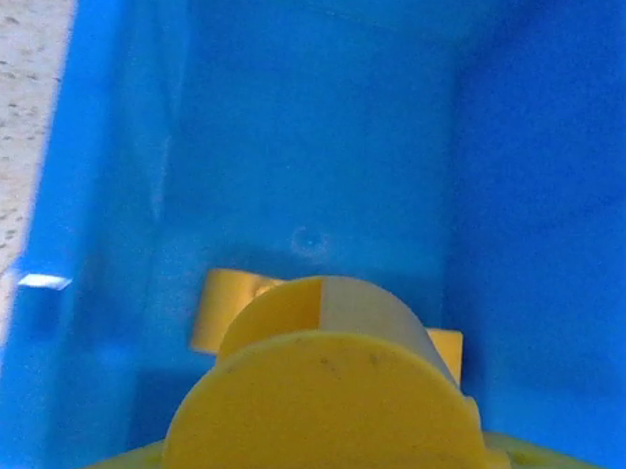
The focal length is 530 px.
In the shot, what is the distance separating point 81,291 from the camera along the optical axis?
0.362 ft

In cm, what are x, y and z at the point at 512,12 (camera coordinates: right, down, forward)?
(8.2, -9.0, 21.8)

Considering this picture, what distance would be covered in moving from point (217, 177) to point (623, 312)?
0.159m

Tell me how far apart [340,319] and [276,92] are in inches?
7.29

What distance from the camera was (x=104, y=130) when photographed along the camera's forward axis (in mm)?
116

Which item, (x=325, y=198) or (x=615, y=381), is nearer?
(x=615, y=381)

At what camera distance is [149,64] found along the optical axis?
15.6 cm

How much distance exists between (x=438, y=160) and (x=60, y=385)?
0.193 meters

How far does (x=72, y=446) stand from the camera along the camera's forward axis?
0.118m

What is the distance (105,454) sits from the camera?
0.160m

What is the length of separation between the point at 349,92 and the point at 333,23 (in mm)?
32

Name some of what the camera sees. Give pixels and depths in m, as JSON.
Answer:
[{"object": "yellow lego", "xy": [224, 310], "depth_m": 0.198}]

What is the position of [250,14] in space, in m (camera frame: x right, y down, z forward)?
(-0.027, -0.097, 0.241)

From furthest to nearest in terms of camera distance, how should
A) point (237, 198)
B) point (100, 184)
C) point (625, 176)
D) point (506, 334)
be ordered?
point (237, 198), point (506, 334), point (625, 176), point (100, 184)

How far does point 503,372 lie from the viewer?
181 mm

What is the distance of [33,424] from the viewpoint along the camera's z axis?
98 millimetres

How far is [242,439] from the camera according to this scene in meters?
0.063

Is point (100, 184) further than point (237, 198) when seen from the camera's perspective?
No
